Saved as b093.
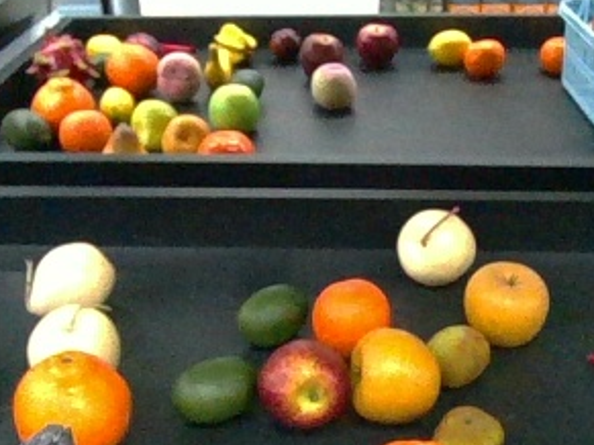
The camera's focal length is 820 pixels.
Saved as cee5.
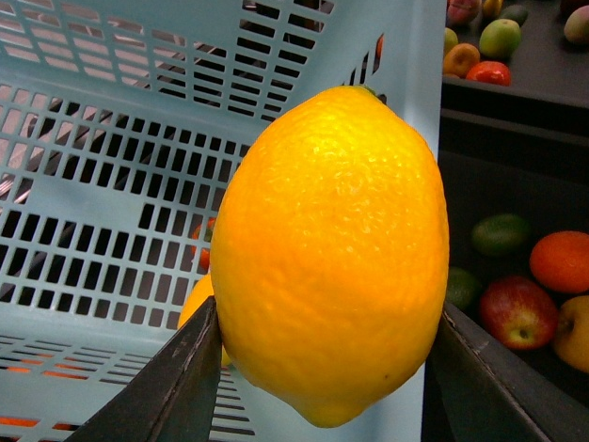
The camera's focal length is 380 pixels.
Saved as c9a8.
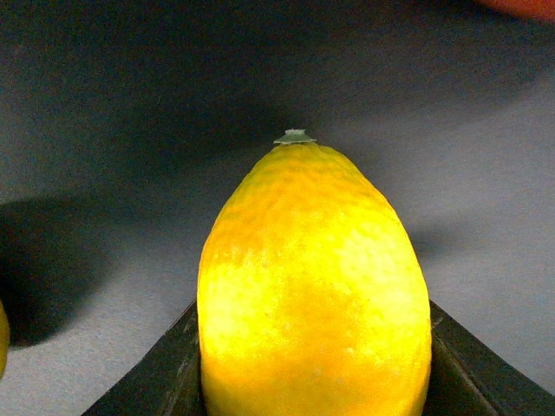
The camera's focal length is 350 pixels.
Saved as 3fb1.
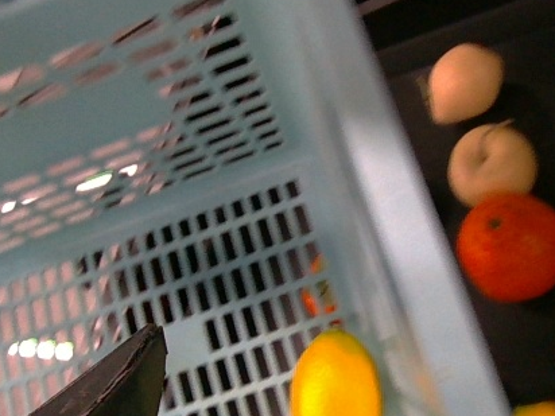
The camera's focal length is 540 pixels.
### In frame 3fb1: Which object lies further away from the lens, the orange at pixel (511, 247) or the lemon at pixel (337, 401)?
The orange sits farther back.

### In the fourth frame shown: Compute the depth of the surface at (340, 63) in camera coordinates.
The camera is 7.2 inches from the surface at (340, 63).

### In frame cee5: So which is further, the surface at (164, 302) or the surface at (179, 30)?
I'd go with the surface at (164, 302).

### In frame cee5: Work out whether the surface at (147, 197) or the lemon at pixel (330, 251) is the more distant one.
the surface at (147, 197)

